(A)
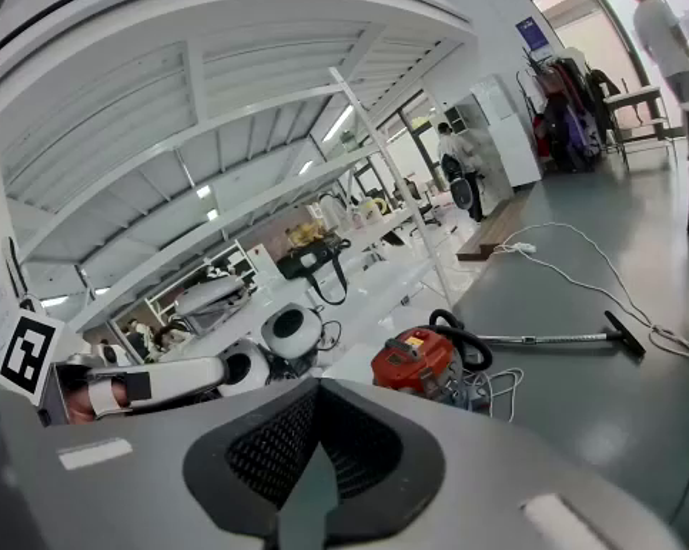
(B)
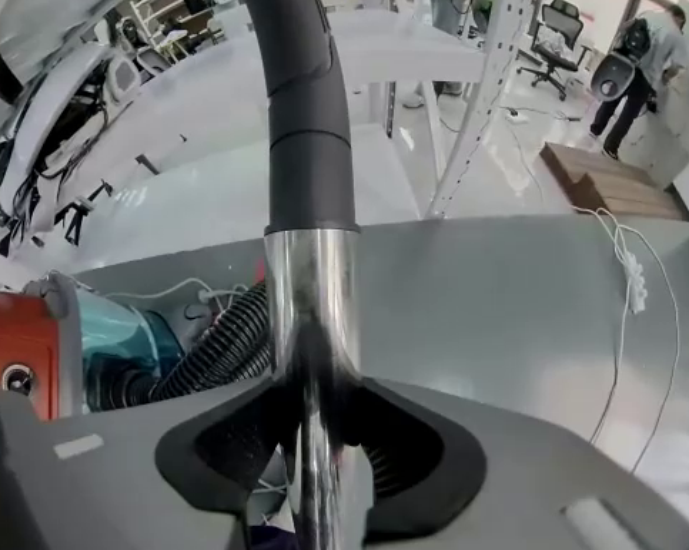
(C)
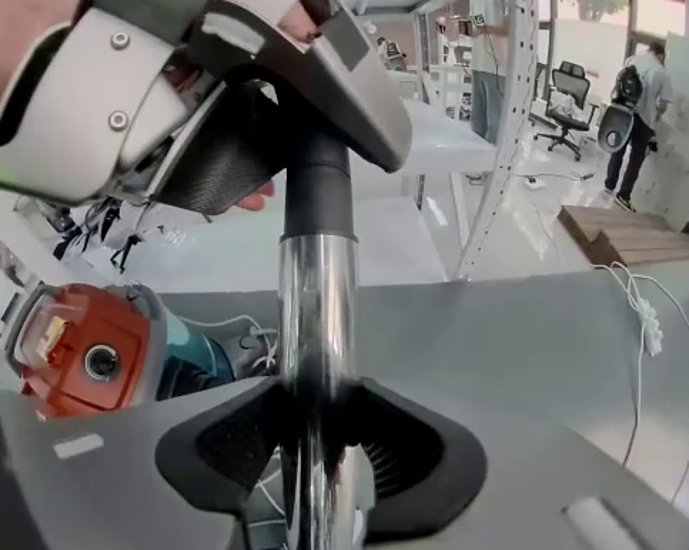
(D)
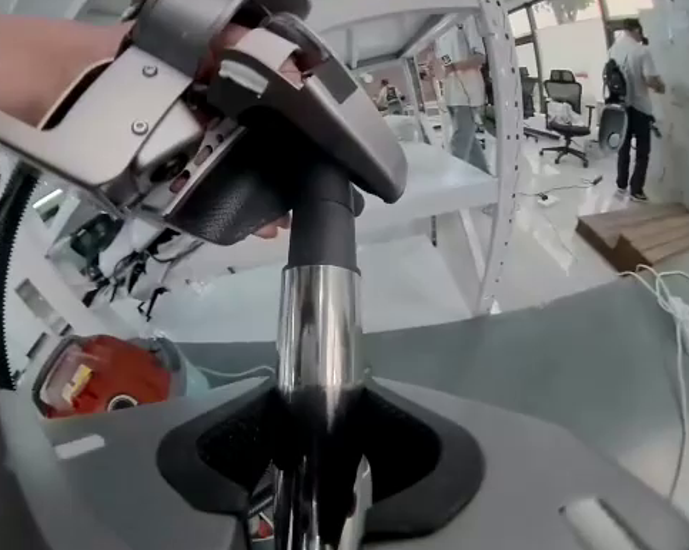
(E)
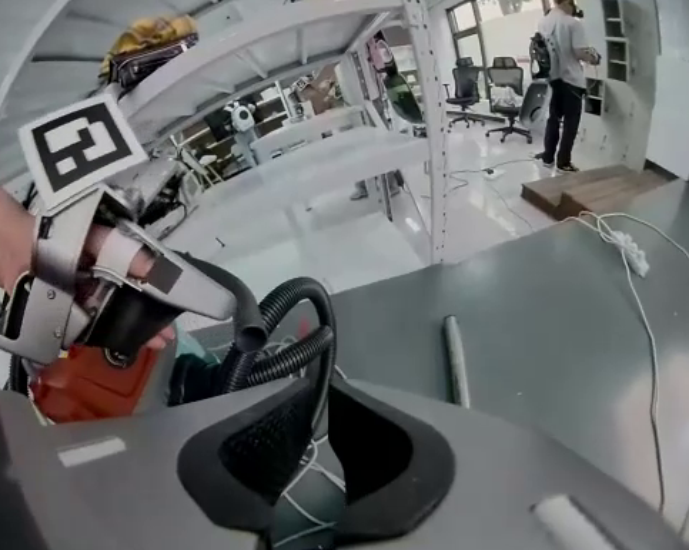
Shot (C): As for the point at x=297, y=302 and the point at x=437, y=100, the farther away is the point at x=437, y=100.
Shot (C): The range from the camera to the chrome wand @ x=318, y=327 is 3.4 inches.
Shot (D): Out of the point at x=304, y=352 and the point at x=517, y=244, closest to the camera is the point at x=304, y=352.
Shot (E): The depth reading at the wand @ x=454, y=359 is 17.9 inches.
